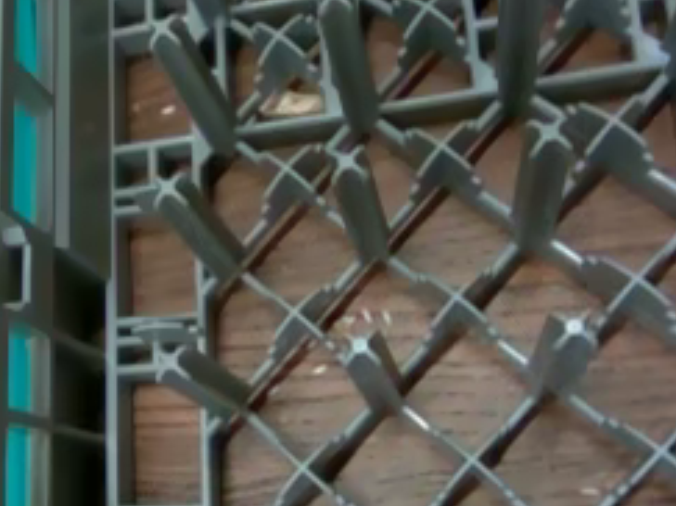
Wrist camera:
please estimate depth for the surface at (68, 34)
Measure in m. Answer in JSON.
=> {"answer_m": 0.334}
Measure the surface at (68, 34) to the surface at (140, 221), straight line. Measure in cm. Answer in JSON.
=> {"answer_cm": 7.6}
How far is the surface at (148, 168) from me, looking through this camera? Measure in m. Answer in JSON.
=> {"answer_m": 0.369}
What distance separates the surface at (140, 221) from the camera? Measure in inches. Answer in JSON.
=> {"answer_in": 14.1}
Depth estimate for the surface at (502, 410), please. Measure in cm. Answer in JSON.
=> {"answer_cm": 32.3}
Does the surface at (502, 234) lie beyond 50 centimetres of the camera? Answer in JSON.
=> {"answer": false}
